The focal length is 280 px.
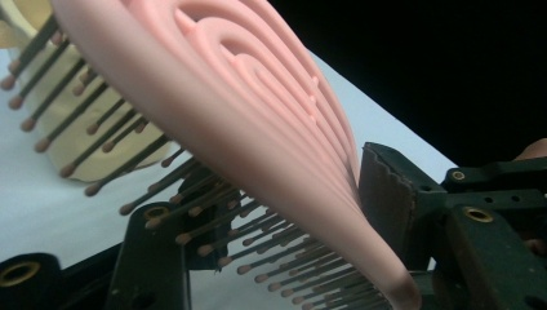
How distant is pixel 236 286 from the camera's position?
0.619 ft

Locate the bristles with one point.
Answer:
[205,251]

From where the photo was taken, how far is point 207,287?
18.2 cm

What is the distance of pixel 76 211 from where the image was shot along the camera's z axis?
0.610 feet

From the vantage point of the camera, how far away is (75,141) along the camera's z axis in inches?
6.59

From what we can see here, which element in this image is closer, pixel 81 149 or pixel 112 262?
pixel 112 262

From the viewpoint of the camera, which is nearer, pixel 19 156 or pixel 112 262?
pixel 112 262

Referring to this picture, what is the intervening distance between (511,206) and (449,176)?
1.03 inches

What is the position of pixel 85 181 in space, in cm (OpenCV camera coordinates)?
(-13.4, 1.9, 19.9)

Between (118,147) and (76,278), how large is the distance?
0.15 metres

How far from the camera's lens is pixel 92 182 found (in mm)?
204

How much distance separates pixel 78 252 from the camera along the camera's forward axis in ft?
0.56

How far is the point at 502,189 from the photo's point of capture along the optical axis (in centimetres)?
13.2

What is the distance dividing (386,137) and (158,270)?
0.40 m

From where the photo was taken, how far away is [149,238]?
6.3 centimetres

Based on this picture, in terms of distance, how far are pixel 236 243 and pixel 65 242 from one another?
0.357 ft

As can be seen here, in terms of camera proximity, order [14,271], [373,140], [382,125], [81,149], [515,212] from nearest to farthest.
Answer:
[14,271] < [515,212] < [81,149] < [373,140] < [382,125]

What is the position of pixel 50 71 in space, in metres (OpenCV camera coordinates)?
(-0.109, -0.041, 0.137)
